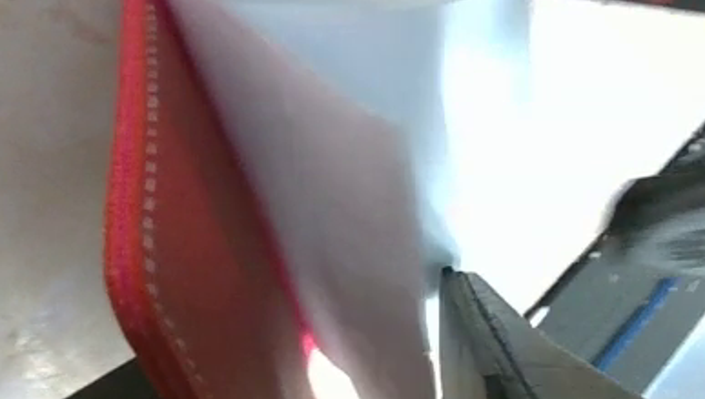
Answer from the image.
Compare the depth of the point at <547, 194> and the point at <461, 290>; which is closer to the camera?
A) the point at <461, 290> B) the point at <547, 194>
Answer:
A)
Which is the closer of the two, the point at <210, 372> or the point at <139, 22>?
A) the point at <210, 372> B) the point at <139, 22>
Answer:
A)
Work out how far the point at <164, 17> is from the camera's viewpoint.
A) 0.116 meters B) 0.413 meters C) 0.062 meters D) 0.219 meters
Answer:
A)
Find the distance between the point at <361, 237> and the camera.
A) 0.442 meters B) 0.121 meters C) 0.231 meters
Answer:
B)
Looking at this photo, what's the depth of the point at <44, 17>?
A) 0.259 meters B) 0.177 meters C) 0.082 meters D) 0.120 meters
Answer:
D)
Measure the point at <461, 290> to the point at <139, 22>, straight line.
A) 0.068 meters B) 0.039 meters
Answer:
A)
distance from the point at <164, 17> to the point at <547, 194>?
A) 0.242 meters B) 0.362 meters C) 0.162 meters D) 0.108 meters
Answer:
C)
